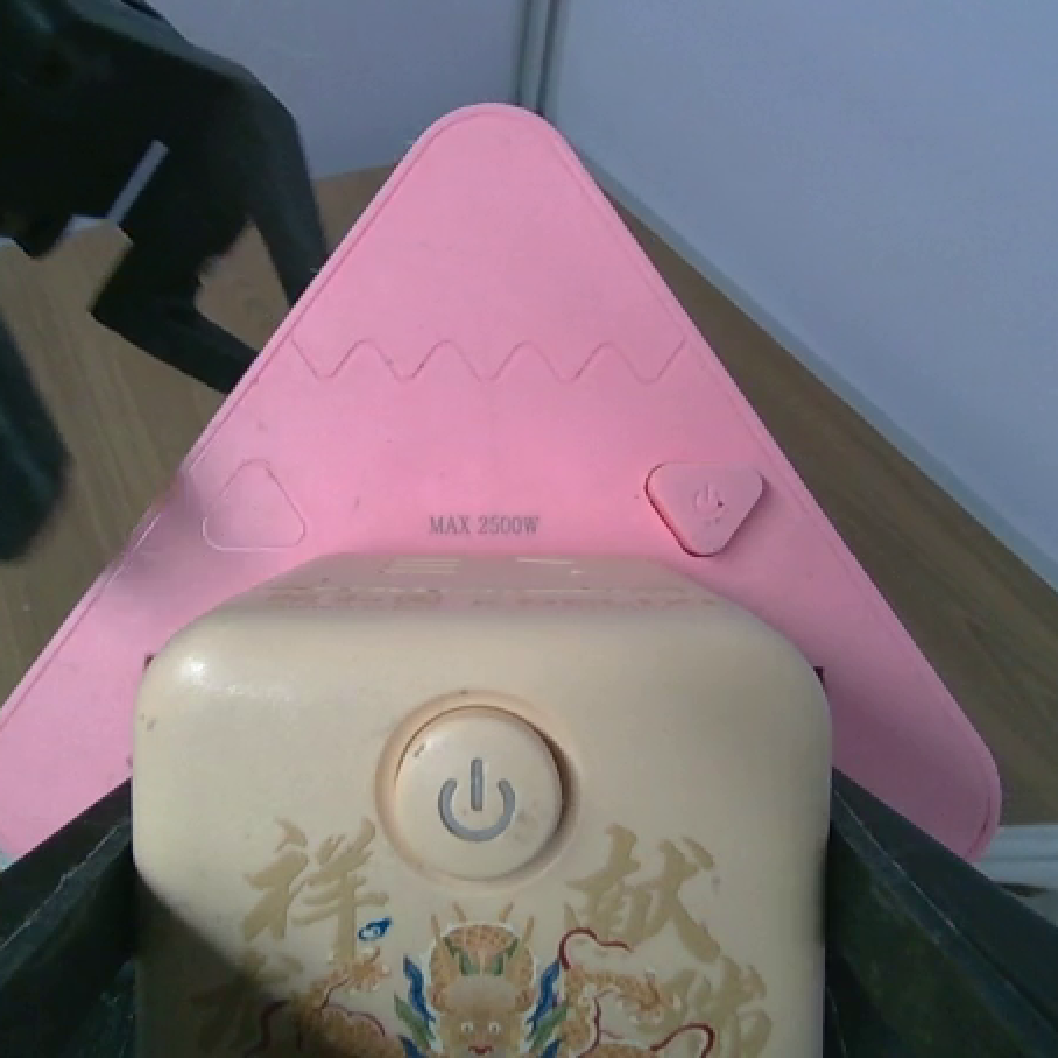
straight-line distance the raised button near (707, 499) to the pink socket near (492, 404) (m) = 0.03
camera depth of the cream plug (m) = 0.07
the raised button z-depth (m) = 0.13
